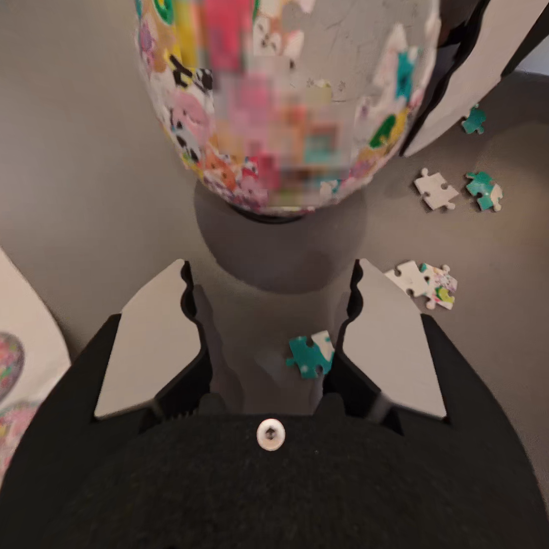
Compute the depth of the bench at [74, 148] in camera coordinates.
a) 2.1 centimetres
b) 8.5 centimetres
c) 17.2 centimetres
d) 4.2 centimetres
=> c
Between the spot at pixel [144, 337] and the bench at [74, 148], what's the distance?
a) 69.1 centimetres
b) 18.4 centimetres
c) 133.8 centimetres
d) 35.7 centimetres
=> b
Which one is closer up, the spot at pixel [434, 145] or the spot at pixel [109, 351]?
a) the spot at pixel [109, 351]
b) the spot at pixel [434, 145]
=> a
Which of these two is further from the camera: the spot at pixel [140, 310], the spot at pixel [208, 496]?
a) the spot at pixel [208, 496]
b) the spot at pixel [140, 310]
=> b
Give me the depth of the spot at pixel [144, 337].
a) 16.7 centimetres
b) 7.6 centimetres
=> b
